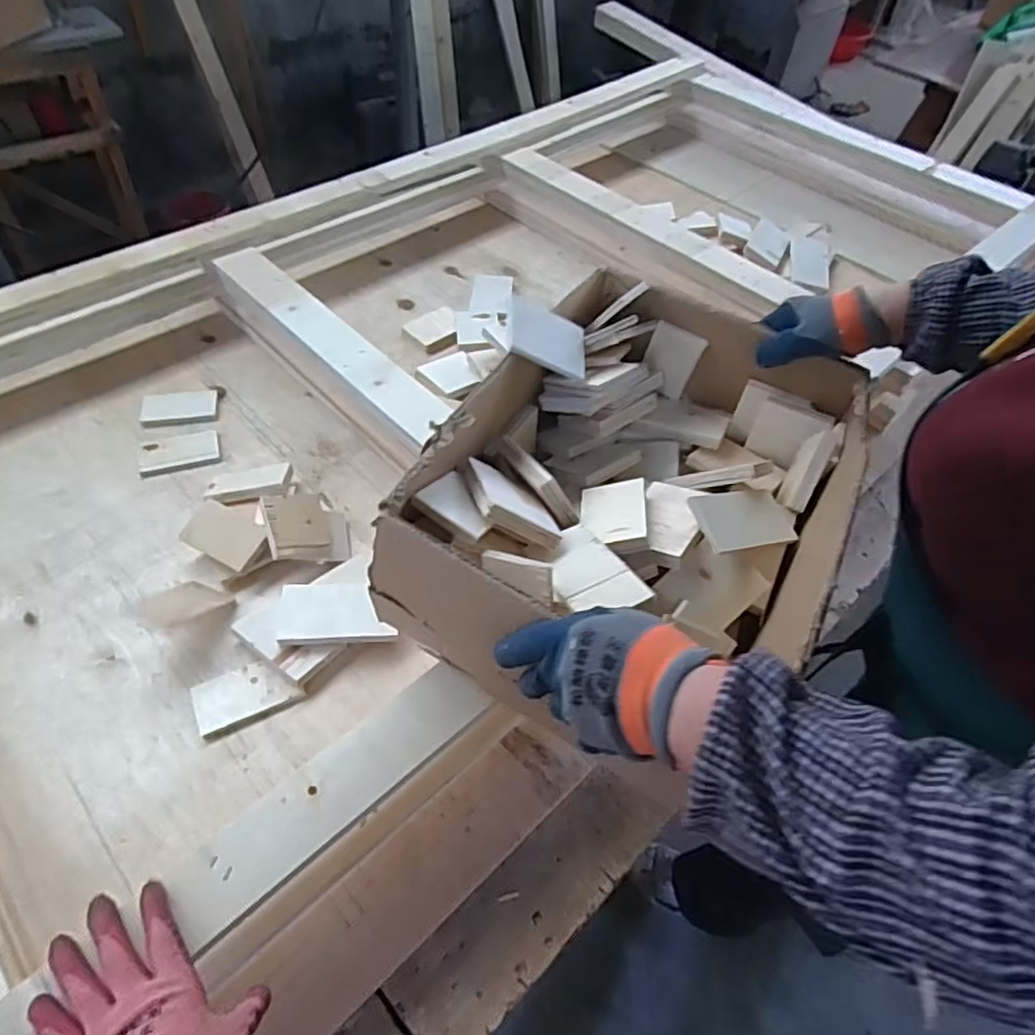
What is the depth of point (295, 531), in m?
0.811
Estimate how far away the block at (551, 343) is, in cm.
64.6
